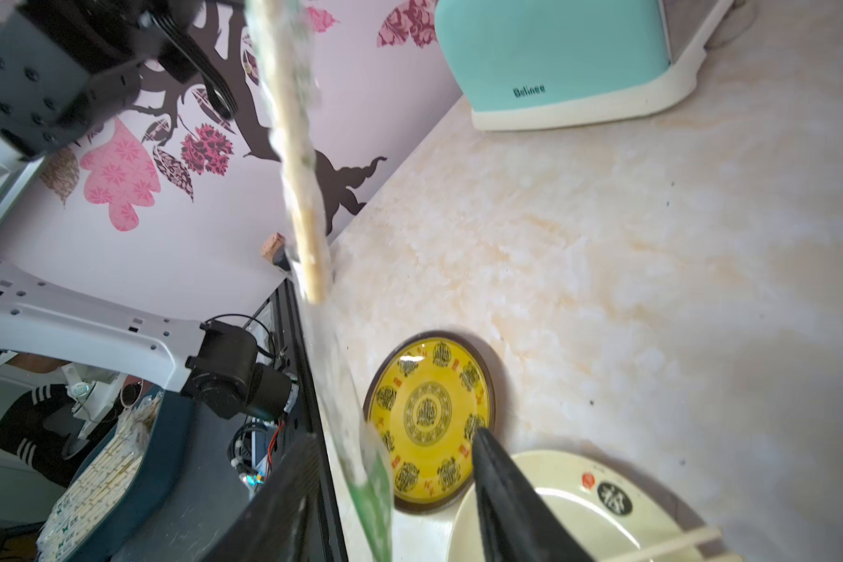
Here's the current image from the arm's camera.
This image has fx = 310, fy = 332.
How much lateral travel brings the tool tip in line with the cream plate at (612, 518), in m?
Just about 0.130m right.
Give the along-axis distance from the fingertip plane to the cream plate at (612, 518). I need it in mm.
The cream plate at (612, 518): 45mm.
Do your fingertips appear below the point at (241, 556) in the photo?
No.
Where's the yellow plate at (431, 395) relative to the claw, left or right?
Right for the yellow plate at (431, 395).
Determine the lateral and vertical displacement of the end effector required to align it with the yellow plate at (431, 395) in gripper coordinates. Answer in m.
It's 0.035m right and 0.156m down in the gripper's frame.
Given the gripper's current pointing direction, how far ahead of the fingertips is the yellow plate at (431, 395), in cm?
About 16.7cm, forward only.
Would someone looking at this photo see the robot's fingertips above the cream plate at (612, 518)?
Yes.
